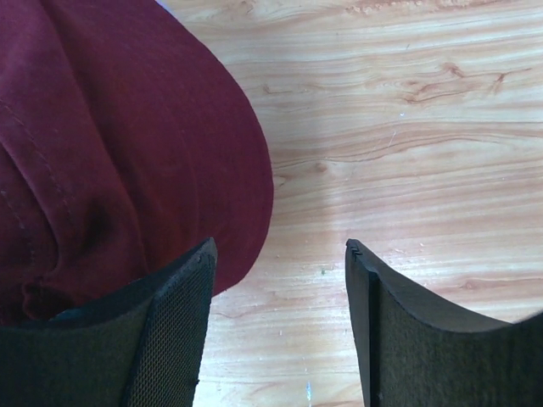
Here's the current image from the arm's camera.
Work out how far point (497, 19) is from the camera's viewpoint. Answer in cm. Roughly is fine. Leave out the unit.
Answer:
29
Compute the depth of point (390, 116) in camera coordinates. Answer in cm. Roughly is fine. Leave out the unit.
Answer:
30
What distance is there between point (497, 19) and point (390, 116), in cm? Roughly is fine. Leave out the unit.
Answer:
12
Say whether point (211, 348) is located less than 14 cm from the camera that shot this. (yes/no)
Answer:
no
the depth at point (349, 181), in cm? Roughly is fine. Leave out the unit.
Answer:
31
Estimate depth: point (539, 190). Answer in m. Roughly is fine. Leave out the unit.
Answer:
0.29
